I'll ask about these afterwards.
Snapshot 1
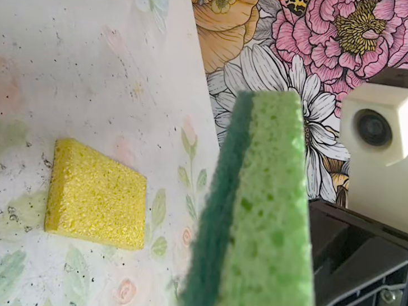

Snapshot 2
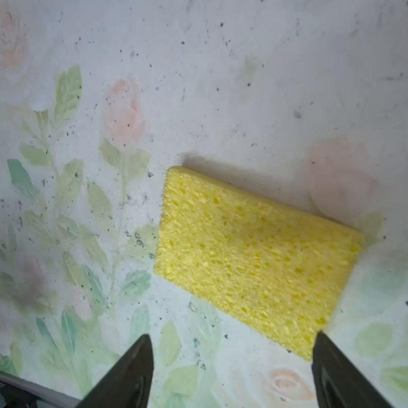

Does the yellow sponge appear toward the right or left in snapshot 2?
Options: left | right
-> right
